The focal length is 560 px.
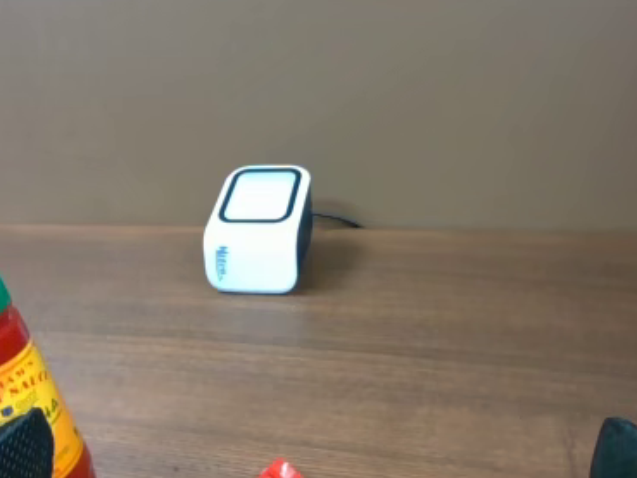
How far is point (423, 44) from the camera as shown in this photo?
55.4 cm

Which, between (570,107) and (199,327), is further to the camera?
(570,107)

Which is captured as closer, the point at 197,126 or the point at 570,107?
the point at 570,107

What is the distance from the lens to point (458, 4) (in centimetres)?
53.2

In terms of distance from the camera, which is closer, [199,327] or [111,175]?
[199,327]

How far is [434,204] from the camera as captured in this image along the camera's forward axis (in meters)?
0.625

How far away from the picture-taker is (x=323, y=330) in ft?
1.529

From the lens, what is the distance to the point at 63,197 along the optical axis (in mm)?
722

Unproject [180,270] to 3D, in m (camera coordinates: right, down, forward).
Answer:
(-0.144, 0.032, 0.588)

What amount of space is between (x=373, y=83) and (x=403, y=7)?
0.078m

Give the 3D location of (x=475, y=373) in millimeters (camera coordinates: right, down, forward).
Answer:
(113, 97, 401)

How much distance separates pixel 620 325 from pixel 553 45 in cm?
26.9

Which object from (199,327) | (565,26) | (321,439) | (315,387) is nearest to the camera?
(321,439)

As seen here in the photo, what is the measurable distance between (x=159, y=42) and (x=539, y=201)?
445 millimetres

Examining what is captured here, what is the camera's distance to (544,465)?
0.322 m

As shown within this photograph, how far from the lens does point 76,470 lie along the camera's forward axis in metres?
0.285

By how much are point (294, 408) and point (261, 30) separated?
38.9 centimetres

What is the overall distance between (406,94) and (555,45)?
14.7 centimetres

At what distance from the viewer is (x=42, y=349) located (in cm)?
47.1

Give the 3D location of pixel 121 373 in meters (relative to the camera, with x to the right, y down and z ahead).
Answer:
(-0.151, 0.104, 0.432)

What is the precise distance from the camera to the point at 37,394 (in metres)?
0.260

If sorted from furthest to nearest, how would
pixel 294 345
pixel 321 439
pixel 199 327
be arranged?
pixel 199 327 → pixel 294 345 → pixel 321 439

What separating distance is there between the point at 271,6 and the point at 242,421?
408mm
